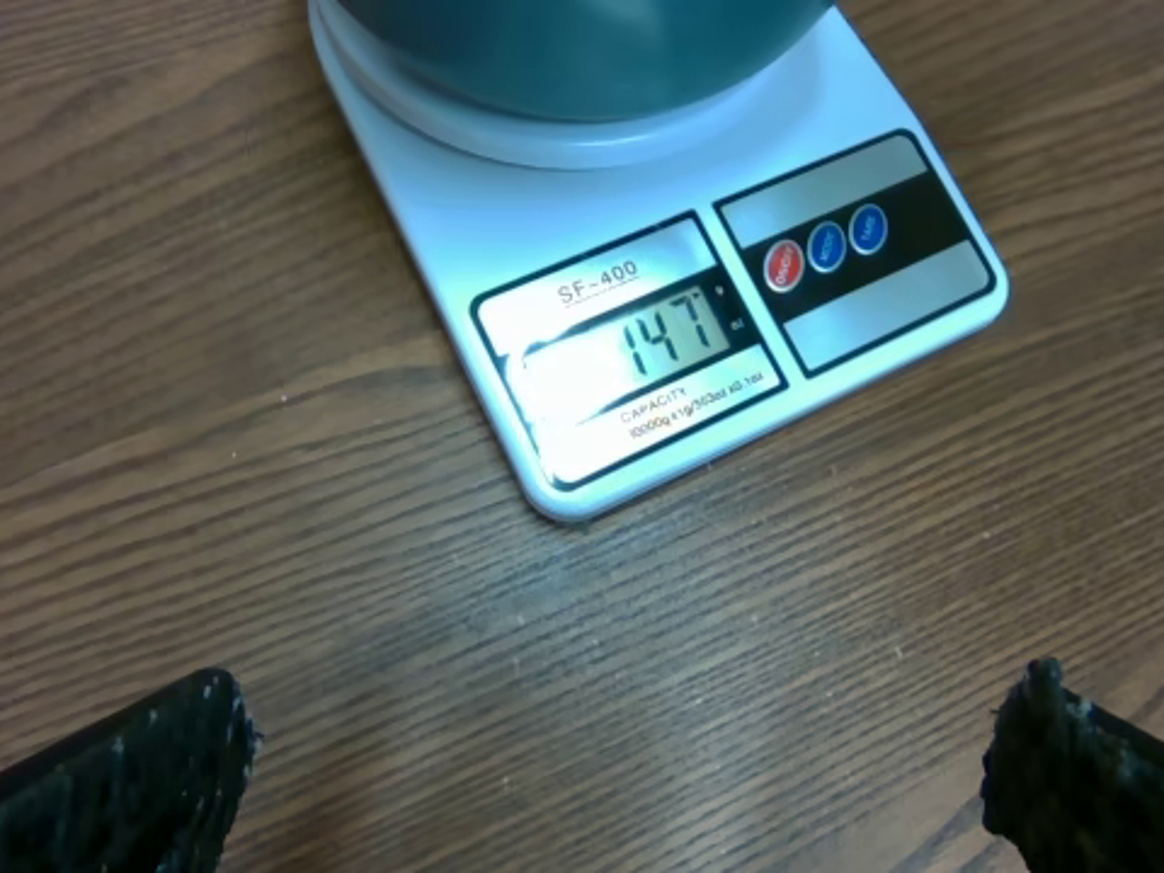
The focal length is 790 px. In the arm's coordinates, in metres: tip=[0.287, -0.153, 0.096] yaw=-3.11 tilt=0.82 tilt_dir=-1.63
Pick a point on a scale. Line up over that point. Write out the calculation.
Scale: at (694, 265)
Spot straight below the gripper: (593, 724)
Gap right in the image ≈ 0.023 m
Gap up in the image ≈ 0.116 m
Image right, in the arm's axes = (cos(yaw), sin(yaw)) = (cos(-3.11), sin(-3.11)) = (-1.000, -0.032)
Image up, in the arm's axes = (-sin(yaw), cos(yaw)) = (0.032, -1.000)
Move = gap right * image right + gap up * image up = 0.023 * (-1.000, -0.032) + 0.116 * (0.032, -1.000) = (-0.019, -0.117) m
New position = tip + move = (0.287, -0.153) + (-0.019, -0.117) = (0.268, -0.270) m
Length of the move = sqrt((-0.019)^2 + (-0.117)^2) = 0.119 m
Lined up before the move (within 0.02 m)? 0.119 >= 0.02, so no
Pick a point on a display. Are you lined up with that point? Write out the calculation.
Display: at (597, 364)
Spot straight below the gripper: (593, 724)
Gap right in the image ≈ -0.002 m
Gap up in the image ≈ 0.087 m
Image right, in the arm's axes = (cos(yaw), sin(yaw)) = (cos(-3.11), sin(-3.11)) = (-1.000, -0.032)
Image up, in the arm's axes = (-sin(yaw), cos(yaw)) = (0.032, -1.000)
Move = gap right * image right + gap up * image up = -0.002 * (-1.000, -0.032) + 0.087 * (0.032, -1.000) = (0.005, -0.087) m
New position = tip + move = (0.287, -0.153) + (0.005, -0.087) = (0.292, -0.240) m
Length of the move = sqrt(0.005^2 + (-0.087)^2) = 0.087 m
Lined up (within 0.02 m)? 0.087 >= 0.02, so no
